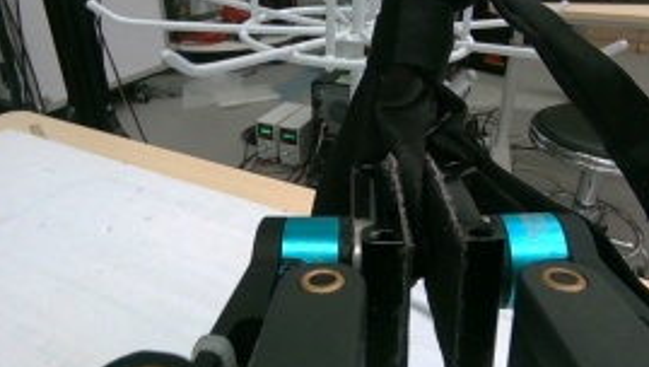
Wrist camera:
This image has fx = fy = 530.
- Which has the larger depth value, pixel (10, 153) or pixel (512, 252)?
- Pixel (10, 153)
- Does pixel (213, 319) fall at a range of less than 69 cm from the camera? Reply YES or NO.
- YES
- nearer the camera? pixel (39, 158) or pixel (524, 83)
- Pixel (39, 158)
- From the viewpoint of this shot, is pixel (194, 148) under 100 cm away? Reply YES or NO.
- NO
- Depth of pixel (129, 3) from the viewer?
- 238.0 cm
